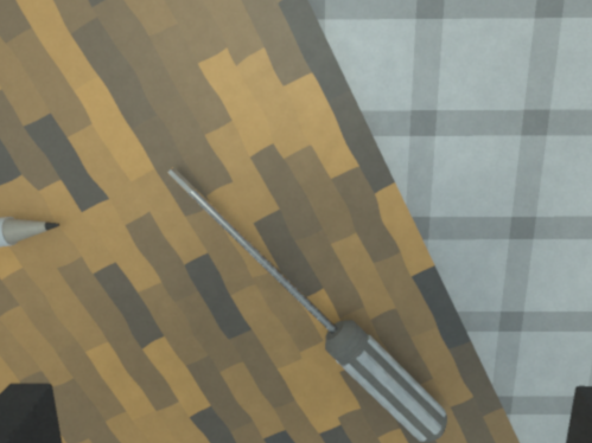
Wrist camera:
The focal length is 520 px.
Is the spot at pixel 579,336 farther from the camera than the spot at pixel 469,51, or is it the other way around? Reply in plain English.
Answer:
The spot at pixel 579,336, by depth.
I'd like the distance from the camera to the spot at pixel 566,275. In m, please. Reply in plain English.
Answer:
Somewhere near 0.190 m.
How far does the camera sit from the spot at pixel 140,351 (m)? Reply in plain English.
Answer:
Approximately 0.203 m.
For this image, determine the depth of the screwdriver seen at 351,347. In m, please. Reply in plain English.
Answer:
0.183 m.
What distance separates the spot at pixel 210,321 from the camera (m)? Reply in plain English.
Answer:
Its depth is about 0.198 m.
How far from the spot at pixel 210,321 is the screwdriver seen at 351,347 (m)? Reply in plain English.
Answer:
Best guess: 0.055 m.
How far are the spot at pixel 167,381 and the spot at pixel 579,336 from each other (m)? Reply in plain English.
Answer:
It comes to 0.161 m.
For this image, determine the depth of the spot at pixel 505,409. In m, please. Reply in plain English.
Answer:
It's 0.209 m away.
